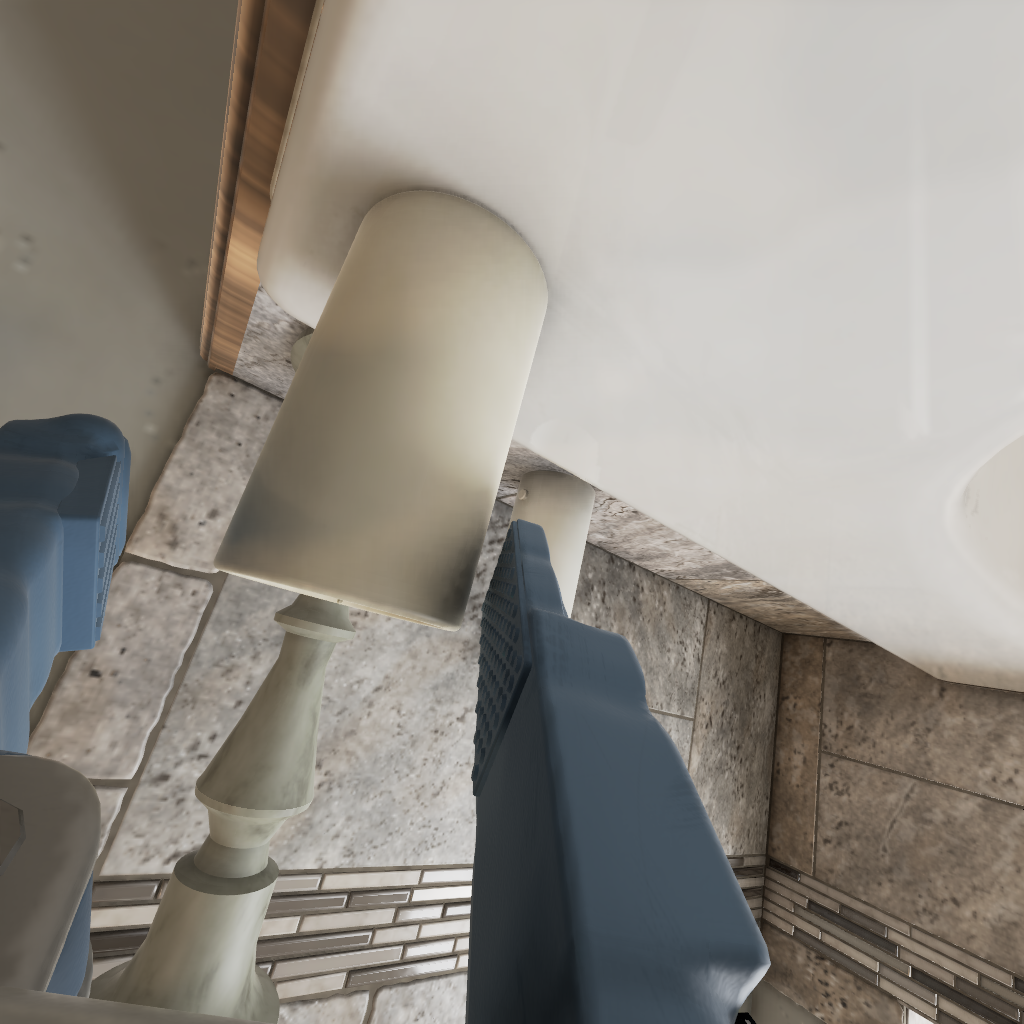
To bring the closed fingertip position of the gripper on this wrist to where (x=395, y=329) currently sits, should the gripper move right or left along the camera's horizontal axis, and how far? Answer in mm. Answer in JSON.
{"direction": "left", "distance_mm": 24}

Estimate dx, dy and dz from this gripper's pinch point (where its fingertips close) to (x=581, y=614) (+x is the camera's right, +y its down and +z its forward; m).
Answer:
(0.096, 0.118, 0.470)

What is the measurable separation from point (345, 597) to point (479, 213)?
112mm

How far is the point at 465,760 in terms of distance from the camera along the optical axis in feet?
1.63

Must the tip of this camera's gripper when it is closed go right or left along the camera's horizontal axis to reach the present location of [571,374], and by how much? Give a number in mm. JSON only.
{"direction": "right", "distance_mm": 31}

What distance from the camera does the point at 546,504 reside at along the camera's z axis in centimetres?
42.3

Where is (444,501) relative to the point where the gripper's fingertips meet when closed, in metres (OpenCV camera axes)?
(-0.012, -0.018, -0.026)

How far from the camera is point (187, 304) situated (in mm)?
401

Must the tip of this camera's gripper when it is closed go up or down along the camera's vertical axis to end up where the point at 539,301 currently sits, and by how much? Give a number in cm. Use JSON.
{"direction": "up", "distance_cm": 8.3}

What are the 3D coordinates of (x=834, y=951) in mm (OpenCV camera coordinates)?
(479, 652, 697)

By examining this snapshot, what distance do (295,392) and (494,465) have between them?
0.06 meters

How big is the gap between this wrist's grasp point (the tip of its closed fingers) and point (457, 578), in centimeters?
2.3

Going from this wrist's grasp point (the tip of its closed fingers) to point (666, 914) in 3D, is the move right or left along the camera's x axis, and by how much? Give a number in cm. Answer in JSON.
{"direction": "right", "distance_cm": 1.9}

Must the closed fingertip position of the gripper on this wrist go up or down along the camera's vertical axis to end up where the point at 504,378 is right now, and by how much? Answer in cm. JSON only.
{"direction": "up", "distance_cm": 5.4}

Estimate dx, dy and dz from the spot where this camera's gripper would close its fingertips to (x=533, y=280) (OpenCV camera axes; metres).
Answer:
(0.012, -0.088, 0.002)

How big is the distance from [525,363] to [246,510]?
8.9 cm

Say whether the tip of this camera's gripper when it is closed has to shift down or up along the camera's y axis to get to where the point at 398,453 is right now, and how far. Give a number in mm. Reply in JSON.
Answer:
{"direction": "up", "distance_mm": 30}

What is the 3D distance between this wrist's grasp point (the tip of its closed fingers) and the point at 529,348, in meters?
0.07

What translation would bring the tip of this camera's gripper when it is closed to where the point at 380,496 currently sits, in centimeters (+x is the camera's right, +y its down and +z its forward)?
(-2.5, -1.9, -3.5)

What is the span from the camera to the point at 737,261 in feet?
0.43
